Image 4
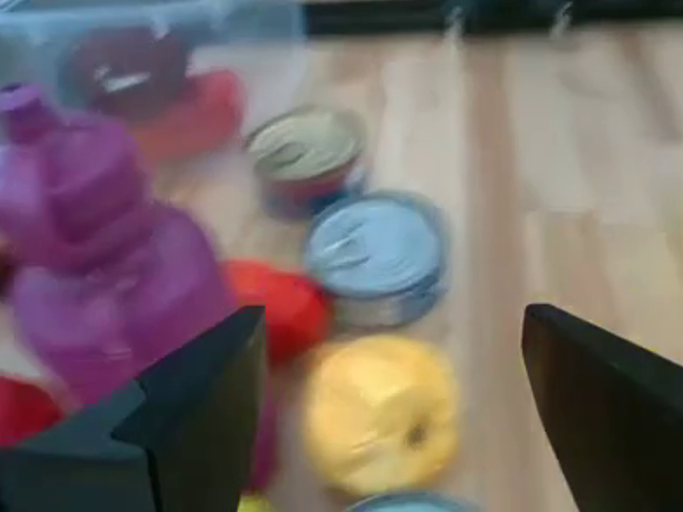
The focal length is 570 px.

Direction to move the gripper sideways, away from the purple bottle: right.
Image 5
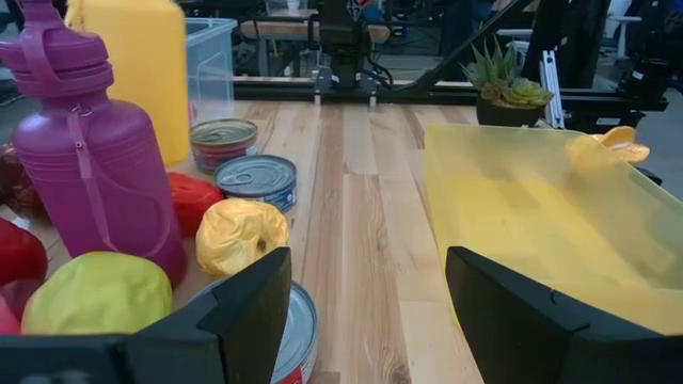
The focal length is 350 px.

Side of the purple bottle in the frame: left.
